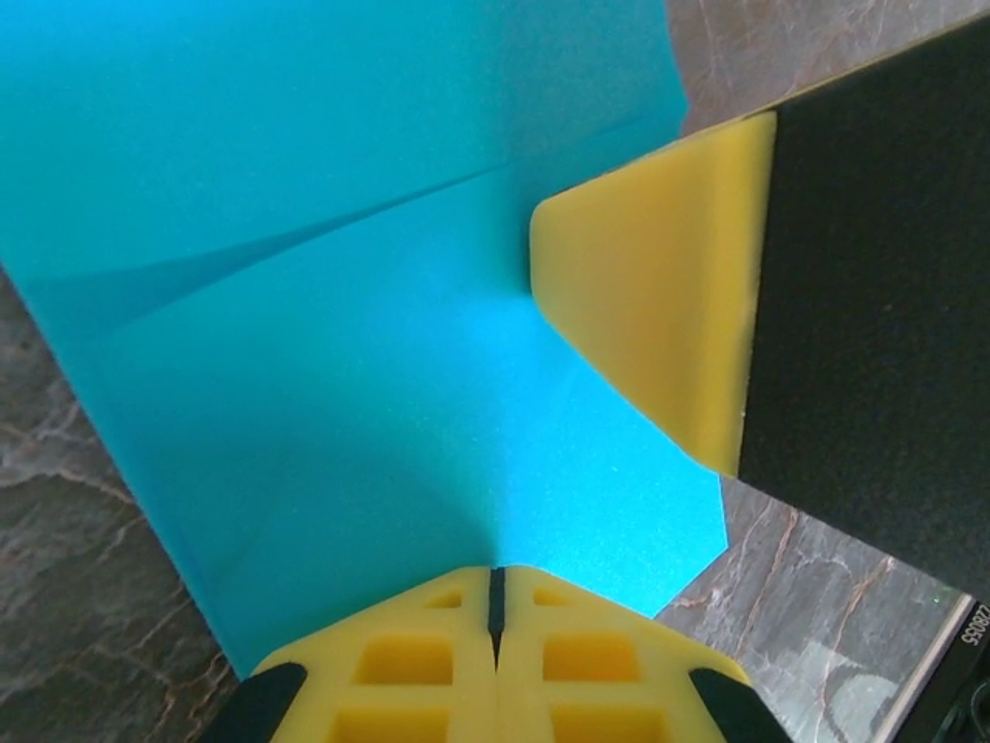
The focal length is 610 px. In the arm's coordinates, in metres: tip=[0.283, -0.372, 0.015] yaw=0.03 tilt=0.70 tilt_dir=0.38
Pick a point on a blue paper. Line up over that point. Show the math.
Blue paper: pixel (269, 202)
Going straight down, the gripper lands at: (486, 592)
Gap right in the picture ≈ -0.028 m
Gap up in the picture ≈ 0.059 m
Picture right, in the arm's axes = (cos(yaw), sin(yaw)) = (cos(0.03), sin(0.03)) = (1.000, 0.030)
Picture up, in the arm's axes = (-sin(yaw), cos(yaw)) = (-0.030, 1.000)
Move = gap right × picture right + gap up × picture up = -0.028 × (1.000, 0.030) + 0.059 × (-0.030, 1.000) = (-0.030, 0.058) m
Goal = tip + move = (0.283, -0.372) + (-0.030, 0.058) = (0.253, -0.314) m
Length of the move = √((-0.030)² + 0.058²) = 0.065 m
Lined up to begin with (within 0.02 m)? 0.065 ≥ 0.02, so no
